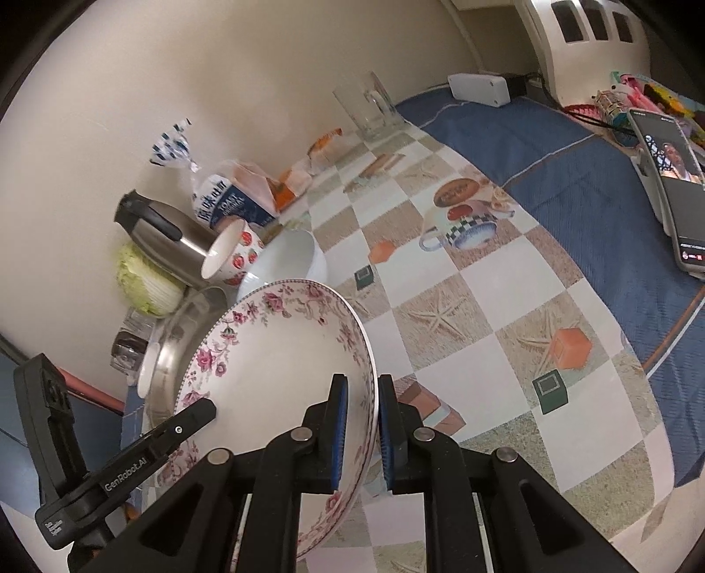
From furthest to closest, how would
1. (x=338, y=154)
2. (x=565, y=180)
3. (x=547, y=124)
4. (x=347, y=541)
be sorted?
1. (x=338, y=154)
2. (x=547, y=124)
3. (x=565, y=180)
4. (x=347, y=541)

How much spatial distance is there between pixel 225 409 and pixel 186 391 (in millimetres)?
40

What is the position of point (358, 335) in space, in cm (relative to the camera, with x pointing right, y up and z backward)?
(0.1, -1.2, -13.3)

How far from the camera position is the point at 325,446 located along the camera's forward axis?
7.5 centimetres

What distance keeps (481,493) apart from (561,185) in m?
0.266

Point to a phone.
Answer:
(674, 185)

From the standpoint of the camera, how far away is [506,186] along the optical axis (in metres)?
0.219

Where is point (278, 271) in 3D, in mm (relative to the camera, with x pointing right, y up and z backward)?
(-93, 46, -307)

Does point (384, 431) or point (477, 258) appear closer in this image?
point (384, 431)

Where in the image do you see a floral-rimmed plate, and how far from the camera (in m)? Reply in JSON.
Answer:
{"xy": [282, 366], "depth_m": 0.176}

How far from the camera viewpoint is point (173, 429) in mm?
138

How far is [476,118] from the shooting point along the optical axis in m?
0.293

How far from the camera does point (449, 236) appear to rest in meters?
0.234

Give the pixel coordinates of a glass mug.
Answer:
(370, 106)

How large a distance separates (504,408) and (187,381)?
0.786 feet

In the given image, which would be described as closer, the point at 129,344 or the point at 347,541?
the point at 347,541

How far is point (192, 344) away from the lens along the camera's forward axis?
1.222 ft

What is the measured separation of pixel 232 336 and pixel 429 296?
163mm

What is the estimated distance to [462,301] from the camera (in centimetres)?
19.9

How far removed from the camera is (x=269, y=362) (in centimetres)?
18.4
